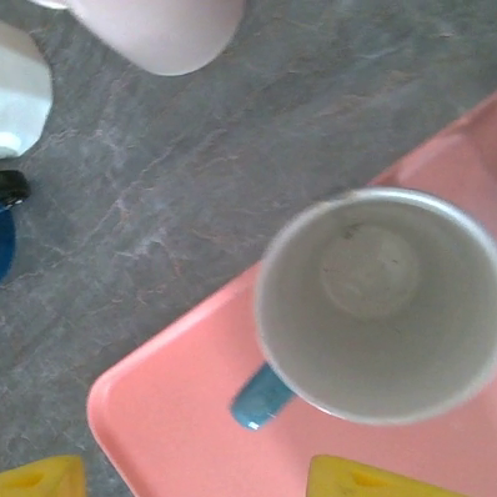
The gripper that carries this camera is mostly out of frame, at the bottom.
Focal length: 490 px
Question: Where's the blue mug seen at <385, 306> relative to the claw, left or right?
Answer: Right, I think.

Question: Would the hand remain short of the blue mug seen at <385, 306> following a 10 centimetres forward move along its axis?
Answer: Yes.

